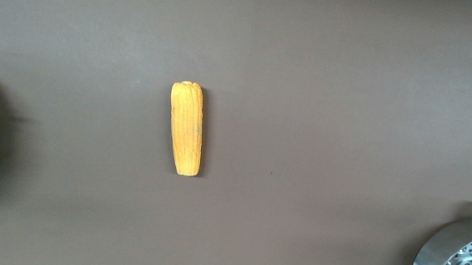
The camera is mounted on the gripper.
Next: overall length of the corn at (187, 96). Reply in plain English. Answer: I'd put the corn at (187, 96) at 153 millimeters.
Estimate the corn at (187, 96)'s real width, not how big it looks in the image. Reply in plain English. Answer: I'd put it at 50 millimeters.
